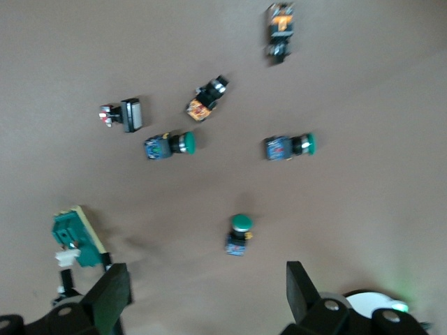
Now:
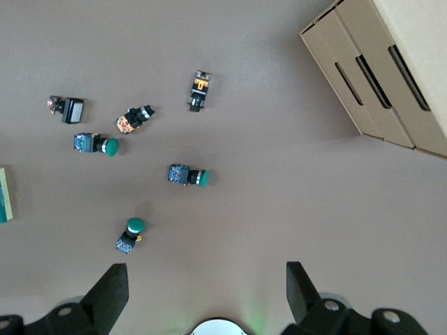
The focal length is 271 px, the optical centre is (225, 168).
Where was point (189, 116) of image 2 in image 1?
[272, 71]
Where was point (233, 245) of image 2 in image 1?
[359, 209]
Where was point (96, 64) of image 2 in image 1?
[139, 47]
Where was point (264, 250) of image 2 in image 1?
[397, 204]
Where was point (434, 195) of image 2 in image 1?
out of view
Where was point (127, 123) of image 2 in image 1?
[202, 107]
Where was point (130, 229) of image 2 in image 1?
[237, 228]
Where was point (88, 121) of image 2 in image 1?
[151, 121]
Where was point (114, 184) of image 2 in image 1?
[203, 185]
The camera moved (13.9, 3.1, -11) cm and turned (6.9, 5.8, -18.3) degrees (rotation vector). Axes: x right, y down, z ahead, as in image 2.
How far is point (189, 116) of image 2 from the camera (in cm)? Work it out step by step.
Same point in image 1: (272, 71)
Lens distortion: small
With the camera's turn undone = (272, 71) rotated by (-6.9, -5.8, 18.3) degrees = (265, 121)
Parallax in x = 265 - 189 = 76 px
Pixels from centre = 265 - 225 = 40 px
Depth = (focal length * move right - pixels from centre * move ahead) / parallax = (271 * 13.9 - 40 * (-11)) / 76 = (3766.9 - (-440)) / 76 = 4206.9 / 76 = 55.4 cm
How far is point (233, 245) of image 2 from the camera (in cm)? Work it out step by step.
Same point in image 1: (359, 209)
Lens distortion: small
With the camera's turn undone = (359, 209) rotated by (-6.9, -5.8, 18.3) degrees = (306, 276)
Parallax in x = 306 - 233 = 73 px
Pixels from centre = 306 - 225 = 81 px
Depth = (focal length * move right - pixels from centre * move ahead) / parallax = (271 * 13.9 - 81 * (-11)) / 73 = (3766.9 - (-891)) / 73 = 4657.9 / 73 = 63.8 cm
